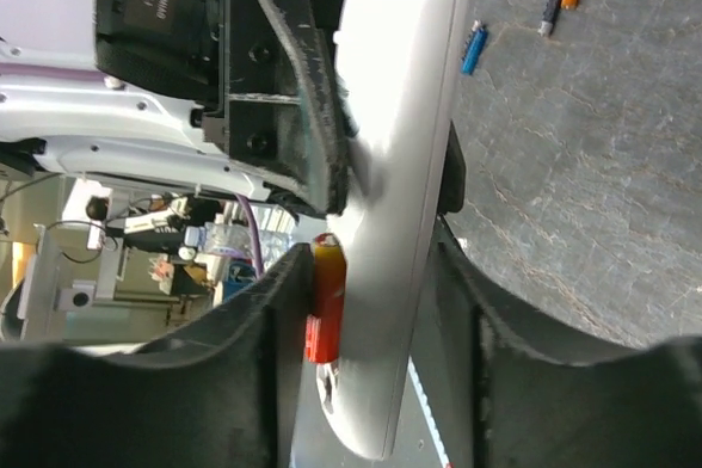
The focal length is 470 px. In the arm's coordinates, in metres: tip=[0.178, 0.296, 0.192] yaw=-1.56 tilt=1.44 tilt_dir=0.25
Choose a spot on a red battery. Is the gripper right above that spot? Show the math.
Red battery: at (324, 303)
Going straight down, the gripper lands at: (699, 300)
Offset right in the picture ≈ 0.006 m (measured in the arm's xy plane; from this camera angle, the point appears left of the landing spot)
Offset up in the picture ≈ -0.019 m
Picture right, in the arm's axes = (cos(yaw), sin(yaw)) = (cos(-1.56), sin(-1.56)) = (0.011, -1.000)
Picture up, in the arm's axes = (-sin(yaw), cos(yaw)) = (1.000, 0.011)
Move = offset right · picture right + offset up · picture up = 0.006 · (0.011, -1.000) + (-0.019) · (1.000, 0.011) = (-0.019, -0.006) m
New position = tip + move = (0.178, 0.296) + (-0.019, -0.006) = (0.159, 0.290) m
Distance to move = √((-0.019)² + (-0.006)²) = 0.01992 m
Lined up (within 0.02 m)? 0.01992 < 0.02, so yes
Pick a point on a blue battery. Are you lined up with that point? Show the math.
Blue battery: at (474, 50)
Going straight down, the gripper lands at: (699, 300)
Offset right in the picture ≈ -0.129 m
Offset up in the picture ≈ 0.253 m
Picture right, in the arm's axes = (cos(yaw), sin(yaw)) = (cos(-1.56), sin(-1.56)) = (0.011, -1.000)
Picture up, in the arm's axes = (-sin(yaw), cos(yaw)) = (1.000, 0.011)
Move = offset right · picture right + offset up · picture up = -0.129 · (0.011, -1.000) + 0.253 · (1.000, 0.011) = (0.252, 0.132) m
New position = tip + move = (0.178, 0.296) + (0.252, 0.132) = (0.430, 0.428) m
Distance to move = √(0.252² + 0.132²) = 0.284 m
Lined up (within 0.02 m)? 0.284 ≥ 0.02, so no
